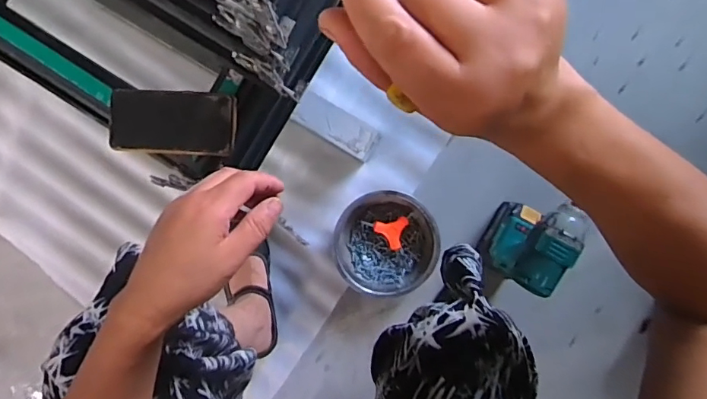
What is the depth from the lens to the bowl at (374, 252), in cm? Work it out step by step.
Opposite edges: (333, 243), (440, 243)
Actual size across the view ≈ 18.9 cm
Size in pixels = 440 - 333 = 107 px
Focal length ≈ 500 px
Distance = focal length * actual size / size in pixels = 500 * 18.9 / 107 = 88.3 cm
